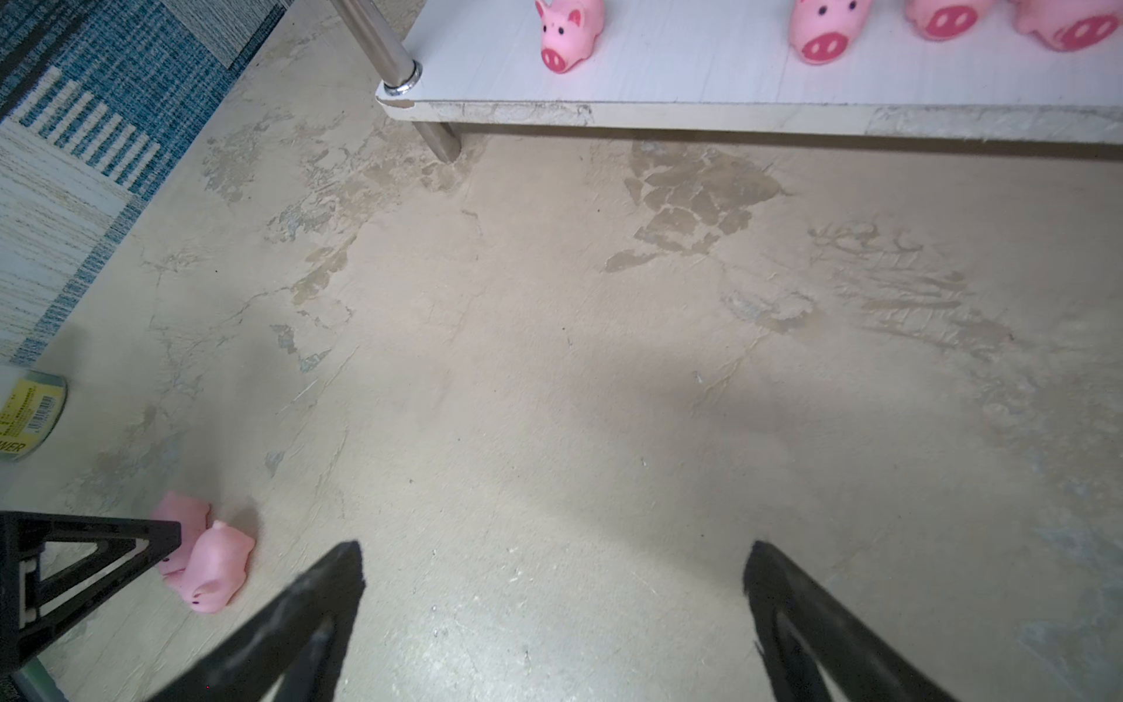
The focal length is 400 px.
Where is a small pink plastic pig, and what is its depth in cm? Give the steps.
Location: (563, 57)
Edge pixels: (542, 36), (598, 36)
Size in pixels = 598 − 542 = 56 px
Physical size ≈ 3.2 cm
Distance from the camera = focal length × physical size ÷ size in pixels = 400 × 3.2 ÷ 56 = 22.9 cm
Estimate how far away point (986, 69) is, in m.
0.166
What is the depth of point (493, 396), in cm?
25.0
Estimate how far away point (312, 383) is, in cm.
29.6
